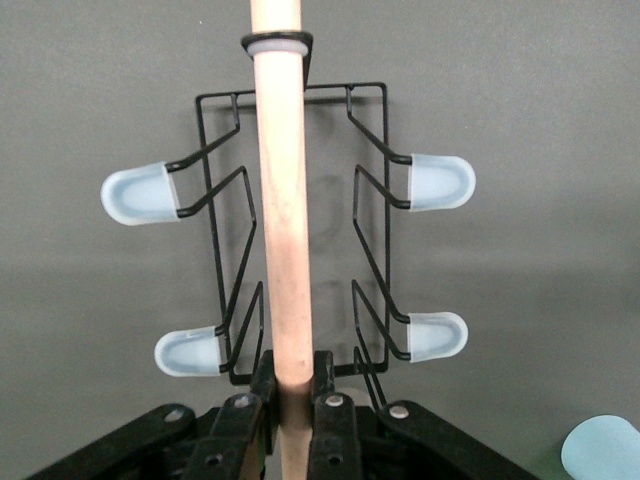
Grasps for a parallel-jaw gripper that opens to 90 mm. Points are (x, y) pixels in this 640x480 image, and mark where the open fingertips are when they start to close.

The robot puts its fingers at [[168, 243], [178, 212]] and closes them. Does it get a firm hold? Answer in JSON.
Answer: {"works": false, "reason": "finger_hits_object"}

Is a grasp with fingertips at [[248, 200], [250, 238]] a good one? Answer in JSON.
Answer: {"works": false, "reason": "misses"}

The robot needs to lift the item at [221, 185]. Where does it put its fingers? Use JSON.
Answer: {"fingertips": [[203, 221], [207, 186]]}

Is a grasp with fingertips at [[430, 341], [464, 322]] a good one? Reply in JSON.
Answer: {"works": false, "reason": "misses"}

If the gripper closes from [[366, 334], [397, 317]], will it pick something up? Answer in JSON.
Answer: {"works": true}

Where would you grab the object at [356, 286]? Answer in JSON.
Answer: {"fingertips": [[354, 345], [408, 310]]}

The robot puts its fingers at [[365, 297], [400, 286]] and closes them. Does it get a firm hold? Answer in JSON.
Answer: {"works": true}

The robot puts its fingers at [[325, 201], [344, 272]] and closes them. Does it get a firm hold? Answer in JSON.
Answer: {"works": false, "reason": "finger_hits_object"}

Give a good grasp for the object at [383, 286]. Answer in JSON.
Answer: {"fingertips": [[369, 237], [381, 313]]}

